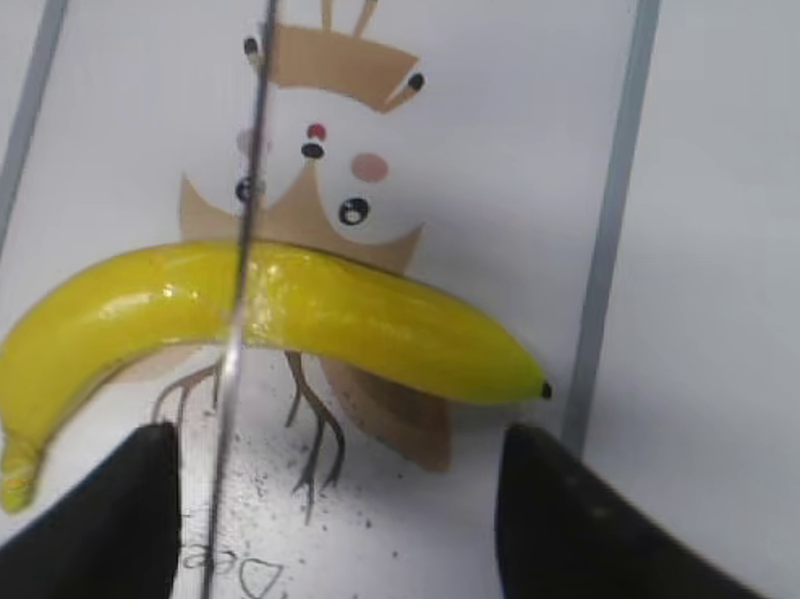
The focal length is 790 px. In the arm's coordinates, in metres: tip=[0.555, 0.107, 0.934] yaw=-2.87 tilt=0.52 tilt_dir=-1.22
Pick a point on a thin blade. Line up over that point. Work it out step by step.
Thin blade: at (225, 397)
Where the gripper would land: (350, 439)
Offset right in the image: about -0.044 m
Offset up in the image: about 0.013 m
Image right, in the arm's axes = (cos(yaw), sin(yaw)) = (cos(-2.87), sin(-2.87)) = (-0.963, -0.268)
Image up, in the arm's axes = (-sin(yaw), cos(yaw)) = (0.268, -0.963)
Move = offset right * image right + offset up * image up = -0.044 * (-0.963, -0.268) + 0.013 * (0.268, -0.963) = (0.046, -0.001) m
Goal = tip + move = (0.555, 0.107) + (0.046, -0.001) = (0.601, 0.106) m
Distance to move = sqrt(0.046^2 + (-0.001)^2) = 0.046 m
Already lined up (within 0.02 m)? 0.046 >= 0.02, so no
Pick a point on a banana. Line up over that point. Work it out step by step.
Banana: at (368, 322)
Where the gripper would land: (350, 439)
Offset right in the image: about 0.005 m
Offset up in the image: about 0.037 m
Image right, in the arm's axes = (cos(yaw), sin(yaw)) = (cos(-2.87), sin(-2.87)) = (-0.963, -0.268)
Image up, in the arm's axes = (-sin(yaw), cos(yaw)) = (0.268, -0.963)
Move = offset right * image right + offset up * image up = 0.005 * (-0.963, -0.268) + 0.037 * (0.268, -0.963) = (0.005, -0.037) m
Goal = tip + move = (0.555, 0.107) + (0.005, -0.037) = (0.560, 0.070) m
Distance to move = sqrt(0.005^2 + (-0.037)^2) = 0.037 m
Already lined up (within 0.02 m)? 0.037 >= 0.02, so no
